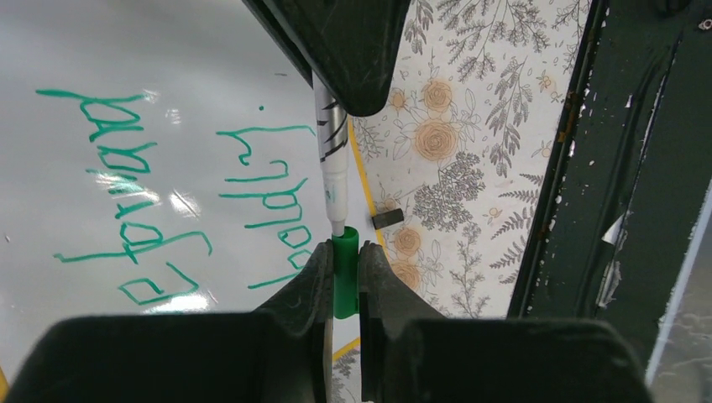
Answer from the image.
How far is pixel (447, 45) located from pixel (622, 19), in cm? Format: JSON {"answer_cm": 14.7}
Say whether pixel (447, 45) is located less than 20cm from the camera that shot this. Format: JSON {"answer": false}
Give me the depth of pixel (290, 78). Measure in cm. Format: JSON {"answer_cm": 30.4}
Along the viewing direction, how far away is pixel (164, 54), in cm? Format: JSON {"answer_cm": 24.6}
Where along the depth axis is pixel (622, 19), counting from the camera, in cm? Format: JSON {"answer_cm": 30.8}
Identify the one closer to the camera: pixel (523, 218) or pixel (142, 83). Format: JSON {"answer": "pixel (142, 83)"}
